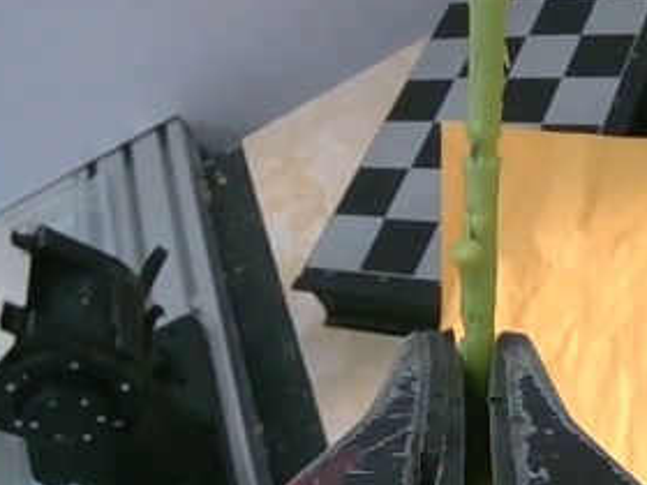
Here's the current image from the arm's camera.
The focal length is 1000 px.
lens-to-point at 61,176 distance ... 79.1 cm
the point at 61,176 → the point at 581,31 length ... 41.5 cm
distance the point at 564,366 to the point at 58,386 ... 21.6 cm
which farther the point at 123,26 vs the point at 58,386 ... The point at 123,26
